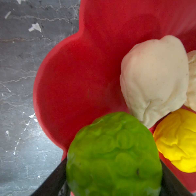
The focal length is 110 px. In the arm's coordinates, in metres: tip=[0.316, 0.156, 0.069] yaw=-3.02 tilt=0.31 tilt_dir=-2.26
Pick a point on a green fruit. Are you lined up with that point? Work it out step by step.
Green fruit: pixel (113, 152)
Going straight down, the gripper lands at: (102, 125)
Gap right in the image ~ -0.003 m
Gap up in the image ~ 0.024 m, ignoring height (the point only appears below the landing spot because of the viewpoint)
Image right, in the arm's axes = (cos(yaw), sin(yaw)) = (cos(-3.02), sin(-3.02)) = (-0.993, -0.121)
Image up, in the arm's axes = (-sin(yaw), cos(yaw)) = (0.121, -0.993)
Move = gap right * image right + gap up * image up = -0.003 * (-0.993, -0.121) + 0.024 * (0.121, -0.993) = (0.006, -0.023) m
New position = tip + move = (0.316, 0.156) + (0.006, -0.023) = (0.322, 0.133) m
Length of the move = sqrt(0.006**2 + (-0.023)**2) = 0.024 m
Lined up (within 0.02 m)? 0.024 >= 0.02, so no
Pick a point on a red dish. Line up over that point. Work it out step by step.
Red dish: pixel (58, 84)
Going straight down, the gripper lands at: (102, 125)
Gap right in the image ~ -0.039 m
Gap up in the image ~ 0.060 m
Image right, in the arm's axes = (cos(yaw), sin(yaw)) = (cos(-3.02), sin(-3.02)) = (-0.993, -0.121)
Image up, in the arm's axes = (-sin(yaw), cos(yaw)) = (0.121, -0.993)
Move = gap right * image right + gap up * image up = -0.039 * (-0.993, -0.121) + 0.060 * (0.121, -0.993) = (0.046, -0.055) m
New position = tip + move = (0.316, 0.156) + (0.046, -0.055) = (0.362, 0.101) m
Length of the move = sqrt(0.046**2 + (-0.055)**2) = 0.072 m
Lined up before moving (within 0.02 m)? 0.072 >= 0.02, so no
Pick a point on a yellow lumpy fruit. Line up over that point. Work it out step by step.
Yellow lumpy fruit: pixel (185, 141)
Going straight down, the gripper lands at: (102, 125)
Gap right in the image ~ 0.085 m
Gap up in the image ~ 0.000 m
Image right, in the arm's axes = (cos(yaw), sin(yaw)) = (cos(-3.02), sin(-3.02)) = (-0.993, -0.121)
Image up, in the arm's axes = (-sin(yaw), cos(yaw)) = (0.121, -0.993)
Move = gap right * image right + gap up * image up = 0.085 * (-0.993, -0.121) + 0.000 * (0.121, -0.993) = (-0.084, -0.010) m
New position = tip + move = (0.316, 0.156) + (-0.084, -0.010) = (0.232, 0.146) m
Length of the move = sqrt((-0.084)**2 + (-0.010)**2) = 0.085 m
Lined up before moving (within 0.02 m)? 0.085 >= 0.02, so no
